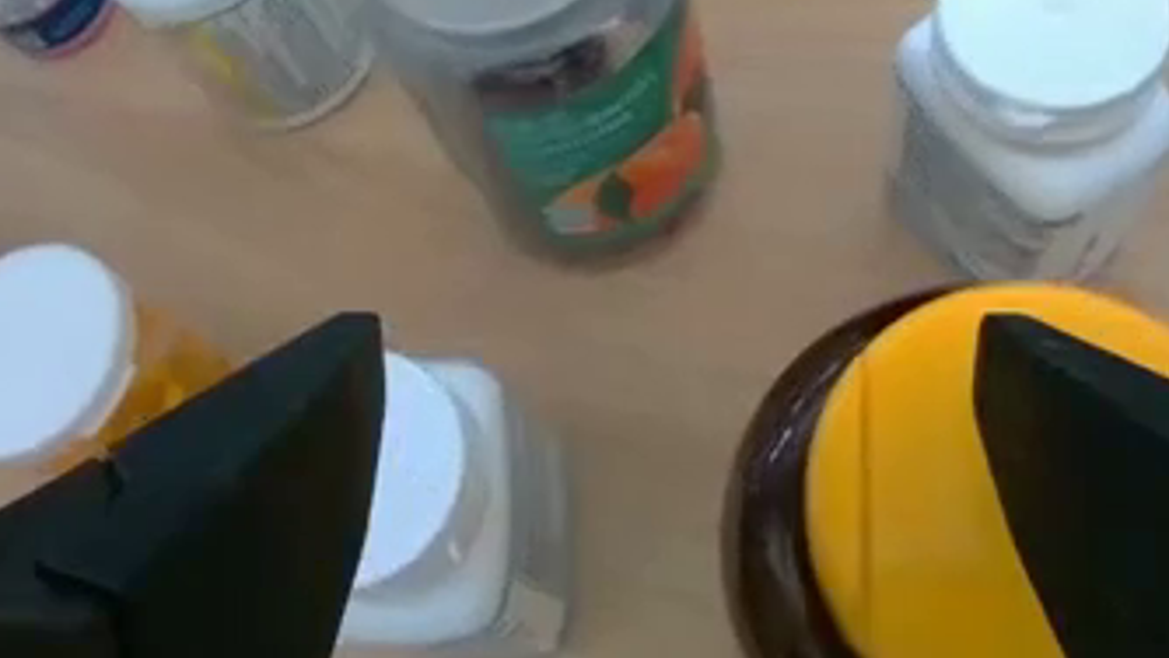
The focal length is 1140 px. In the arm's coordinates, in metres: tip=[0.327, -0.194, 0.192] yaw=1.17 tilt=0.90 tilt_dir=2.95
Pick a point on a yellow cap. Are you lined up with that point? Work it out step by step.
Yellow cap: at (918, 568)
Where the gripper would land if it went straight down: (822, 595)
Offset right in the image ≈ 0.018 m
Offset up in the image ≈ -0.017 m, ignoring height (the point only appears above the landing spot because of the viewpoint)
Image right, in the arm's axes = (cos(yaw), sin(yaw)) = (cos(1.17), sin(1.17)) = (0.390, 0.921)
Image up, in the arm's axes = (-sin(yaw), cos(yaw)) = (-0.921, 0.390)
Move = offset right × image right + offset up × image up = 0.018 × (0.390, 0.921) + (-0.017) × (-0.921, 0.390) = (0.023, 0.010) m
New position = tip + move = (0.327, -0.194) + (0.023, 0.010) = (0.350, -0.184) m
Distance to move = √(0.023² + 0.010²) = 0.025 m
Lined up (within 0.02 m)? 0.025 ≥ 0.02, so no
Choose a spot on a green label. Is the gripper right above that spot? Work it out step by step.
Green label: at (600, 124)
Where the gripper would land if it went straight down: (822, 595)
Offset right in the image ≈ -0.029 m
Offset up in the image ≈ 0.079 m
Image right, in the arm's axes = (cos(yaw), sin(yaw)) = (cos(1.17), sin(1.17)) = (0.390, 0.921)
Image up, in the arm's axes = (-sin(yaw), cos(yaw)) = (-0.921, 0.390)
Move = offset right × image right + offset up × image up = -0.029 × (0.390, 0.921) + 0.079 × (-0.921, 0.390) = (-0.084, 0.004) m
New position = tip + move = (0.327, -0.194) + (-0.084, 0.004) = (0.243, -0.190) m
Distance to move = √((-0.084)² + 0.004²) = 0.084 m
Lined up (within 0.02 m)? 0.084 ≥ 0.02, so no
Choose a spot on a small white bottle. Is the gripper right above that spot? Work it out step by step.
Small white bottle: at (467, 544)
Where the gripper would land if it went straight down: (822, 595)
Offset right in the image ≈ -0.053 m
Offset up in the image ≈ 0.000 m
Image right, in the arm's axes = (cos(yaw), sin(yaw)) = (cos(1.17), sin(1.17)) = (0.390, 0.921)
Image up, in the arm's axes = (-sin(yaw), cos(yaw)) = (-0.921, 0.390)
Move = offset right × image right + offset up × image up = -0.053 × (0.390, 0.921) + 0.000 × (-0.921, 0.390) = (-0.021, -0.049) m
New position = tip + move = (0.327, -0.194) + (-0.021, -0.049) = (0.306, -0.243) m
Distance to move = √((-0.021)² + (-0.049)²) = 0.053 m
Lined up (within 0.02 m)? 0.053 ≥ 0.02, so no
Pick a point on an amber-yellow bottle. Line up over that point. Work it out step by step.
Amber-yellow bottle: at (61, 362)
Where the gripper would land if it went straight down: (822, 595)
Offset right in the image ≈ -0.140 m
Offset up in the image ≈ 0.039 m
Image right, in the arm's axes = (cos(yaw), sin(yaw)) = (cos(1.17), sin(1.17)) = (0.390, 0.921)
Image up, in the arm's axes = (-sin(yaw), cos(yaw)) = (-0.921, 0.390)
Move = offset right × image right + offset up × image up = -0.140 × (0.390, 0.921) + 0.039 × (-0.921, 0.390) = (-0.091, -0.114) m
New position = tip + move = (0.327, -0.194) + (-0.091, -0.114) = (0.236, -0.308) m
Distance to move = √((-0.091)² + (-0.114)²) = 0.146 m
Lined up to begin with (within 0.02 m)? 0.146 ≥ 0.02, so no
